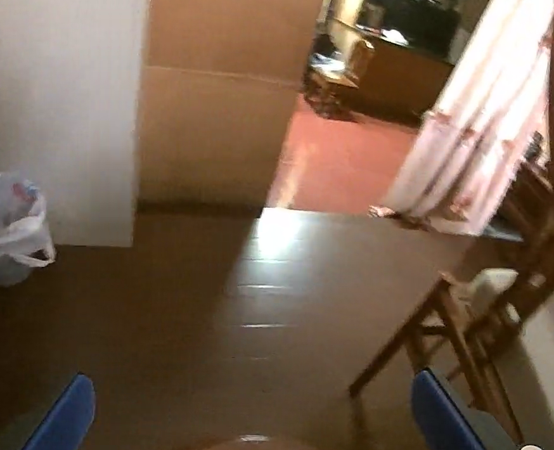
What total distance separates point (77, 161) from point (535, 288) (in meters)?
1.01

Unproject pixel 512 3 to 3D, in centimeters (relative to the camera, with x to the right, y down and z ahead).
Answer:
(97.3, -93.3, 120.2)

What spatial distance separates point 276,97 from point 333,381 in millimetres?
925

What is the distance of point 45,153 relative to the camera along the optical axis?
85.2 centimetres

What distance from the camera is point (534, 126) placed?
142.7cm

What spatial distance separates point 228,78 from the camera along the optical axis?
121.7cm

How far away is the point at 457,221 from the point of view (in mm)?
1761

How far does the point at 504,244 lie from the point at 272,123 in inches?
56.15

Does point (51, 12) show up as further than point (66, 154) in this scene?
No

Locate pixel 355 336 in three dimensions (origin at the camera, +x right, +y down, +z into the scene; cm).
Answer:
(23.3, 32.2, 109.9)

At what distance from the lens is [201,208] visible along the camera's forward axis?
1.46 metres

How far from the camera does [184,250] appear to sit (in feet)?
3.94

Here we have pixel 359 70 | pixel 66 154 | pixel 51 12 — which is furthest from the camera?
pixel 359 70

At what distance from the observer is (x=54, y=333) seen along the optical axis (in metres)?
0.82

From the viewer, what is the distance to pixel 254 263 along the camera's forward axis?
1244 millimetres

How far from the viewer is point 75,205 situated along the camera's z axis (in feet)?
3.21

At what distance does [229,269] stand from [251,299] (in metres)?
0.13

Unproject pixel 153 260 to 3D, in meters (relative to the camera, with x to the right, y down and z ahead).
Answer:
(-0.370, 0.102, 1.126)

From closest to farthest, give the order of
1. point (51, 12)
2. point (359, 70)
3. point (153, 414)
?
point (51, 12) → point (153, 414) → point (359, 70)

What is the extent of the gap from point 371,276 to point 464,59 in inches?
40.52

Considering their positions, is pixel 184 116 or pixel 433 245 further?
pixel 433 245

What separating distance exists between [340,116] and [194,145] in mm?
1873

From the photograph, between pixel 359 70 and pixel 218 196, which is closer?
pixel 218 196
